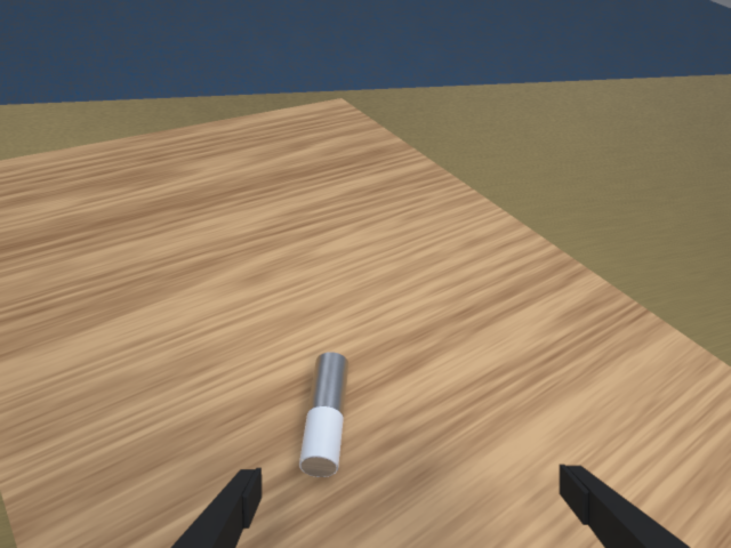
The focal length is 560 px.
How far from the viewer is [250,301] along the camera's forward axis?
27.5 centimetres

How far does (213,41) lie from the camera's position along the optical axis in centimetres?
248.3

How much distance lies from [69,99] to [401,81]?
1275 mm

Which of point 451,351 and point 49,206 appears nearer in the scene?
point 451,351

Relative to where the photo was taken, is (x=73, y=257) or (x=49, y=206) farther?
(x=49, y=206)

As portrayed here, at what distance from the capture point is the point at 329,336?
0.867ft

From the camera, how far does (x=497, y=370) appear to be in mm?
261

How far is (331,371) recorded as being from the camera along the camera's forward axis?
23.0 centimetres

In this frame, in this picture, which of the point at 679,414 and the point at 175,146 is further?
the point at 175,146

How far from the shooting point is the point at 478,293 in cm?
30.1

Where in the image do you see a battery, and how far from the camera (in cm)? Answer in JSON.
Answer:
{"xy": [324, 416], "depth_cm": 21.3}

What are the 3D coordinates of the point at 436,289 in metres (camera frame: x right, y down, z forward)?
(0.038, 0.008, 0.299)

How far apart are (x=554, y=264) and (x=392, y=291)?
10.4 centimetres

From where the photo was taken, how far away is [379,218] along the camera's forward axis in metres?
0.34

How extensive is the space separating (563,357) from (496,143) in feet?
0.74

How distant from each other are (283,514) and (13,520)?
8.8 centimetres

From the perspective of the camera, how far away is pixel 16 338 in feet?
0.79

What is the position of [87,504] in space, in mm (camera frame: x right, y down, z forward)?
(-94, 78, 191)
